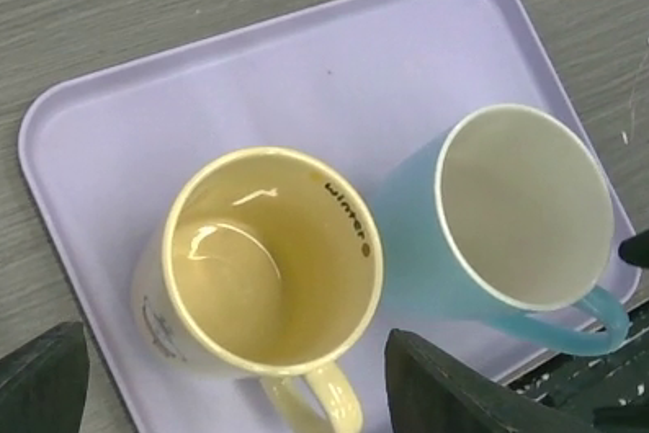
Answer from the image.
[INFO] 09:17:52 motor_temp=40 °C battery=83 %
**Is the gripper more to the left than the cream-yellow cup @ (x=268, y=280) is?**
Yes

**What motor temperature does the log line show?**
40 °C

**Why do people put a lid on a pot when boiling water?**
A lid traps heat and steam, so the water boils faster.

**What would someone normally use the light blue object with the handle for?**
It is normally used for drinking hot drinks such as coffee or tea.

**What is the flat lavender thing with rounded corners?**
A serving tray

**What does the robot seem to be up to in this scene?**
It seems to be handling or getting ready to handle the mugs on a tray.

